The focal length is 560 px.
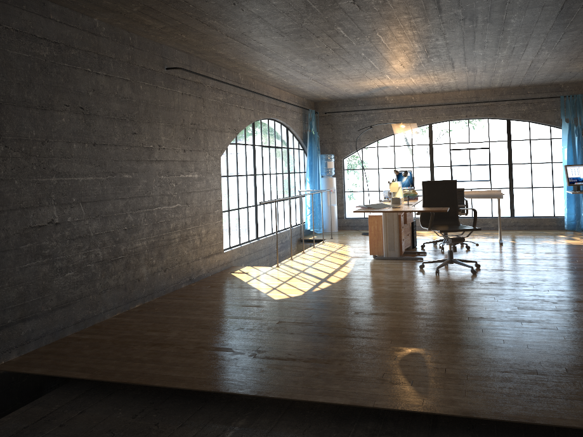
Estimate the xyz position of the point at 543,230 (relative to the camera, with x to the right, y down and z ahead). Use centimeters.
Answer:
(434, 20, 972)

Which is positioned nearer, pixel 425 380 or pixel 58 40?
pixel 425 380

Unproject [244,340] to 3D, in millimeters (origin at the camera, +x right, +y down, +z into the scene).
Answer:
(-332, 855, 4070)

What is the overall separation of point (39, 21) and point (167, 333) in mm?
2482

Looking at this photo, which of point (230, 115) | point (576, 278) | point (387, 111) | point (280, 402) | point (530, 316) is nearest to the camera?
point (280, 402)

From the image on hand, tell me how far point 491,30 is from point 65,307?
4617mm

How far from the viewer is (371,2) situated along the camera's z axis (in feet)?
14.2

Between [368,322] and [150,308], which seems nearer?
[368,322]

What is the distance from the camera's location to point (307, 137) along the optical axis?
34.0ft

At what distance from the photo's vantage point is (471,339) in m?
3.91

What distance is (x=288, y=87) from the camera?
8.82 meters

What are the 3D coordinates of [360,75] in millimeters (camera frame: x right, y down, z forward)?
(979, -2043, 7835)

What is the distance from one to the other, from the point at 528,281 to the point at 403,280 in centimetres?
123

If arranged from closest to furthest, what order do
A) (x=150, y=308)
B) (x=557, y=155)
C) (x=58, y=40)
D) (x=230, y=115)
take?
(x=58, y=40) → (x=150, y=308) → (x=230, y=115) → (x=557, y=155)

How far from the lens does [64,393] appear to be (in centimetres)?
343

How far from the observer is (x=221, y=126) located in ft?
22.5

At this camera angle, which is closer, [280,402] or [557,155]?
[280,402]

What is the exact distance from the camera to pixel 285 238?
917 centimetres

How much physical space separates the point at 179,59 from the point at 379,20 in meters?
2.21

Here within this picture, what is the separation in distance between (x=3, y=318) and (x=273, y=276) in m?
3.13

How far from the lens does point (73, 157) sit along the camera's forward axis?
14.2 ft

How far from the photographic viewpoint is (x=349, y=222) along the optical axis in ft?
35.6

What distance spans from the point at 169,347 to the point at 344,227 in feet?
23.7
